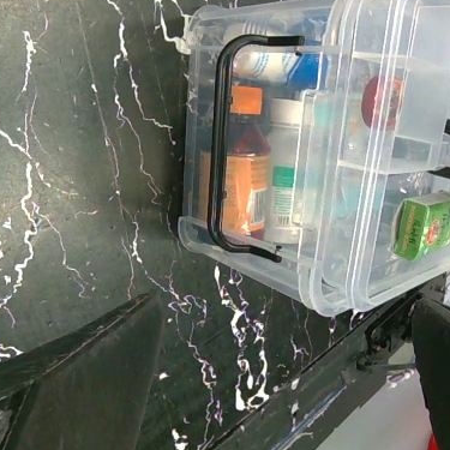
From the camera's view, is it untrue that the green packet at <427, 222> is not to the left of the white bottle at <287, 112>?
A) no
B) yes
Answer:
A) no
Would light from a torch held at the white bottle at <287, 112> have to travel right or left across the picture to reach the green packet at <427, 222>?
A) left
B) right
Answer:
B) right
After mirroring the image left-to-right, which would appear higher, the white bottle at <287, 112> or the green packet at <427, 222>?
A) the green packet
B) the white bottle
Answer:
B) the white bottle
